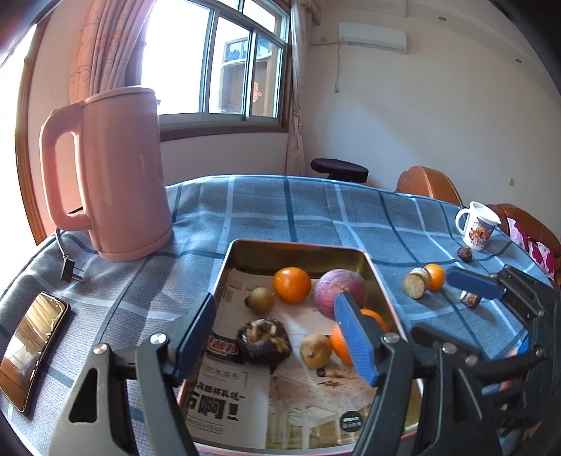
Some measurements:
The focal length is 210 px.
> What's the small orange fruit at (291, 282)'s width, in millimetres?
About 38 mm.
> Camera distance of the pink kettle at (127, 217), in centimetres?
About 23.3 cm.
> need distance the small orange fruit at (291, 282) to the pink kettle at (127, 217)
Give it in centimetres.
About 22.2 cm.
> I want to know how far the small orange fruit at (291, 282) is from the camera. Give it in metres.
About 0.203 m.
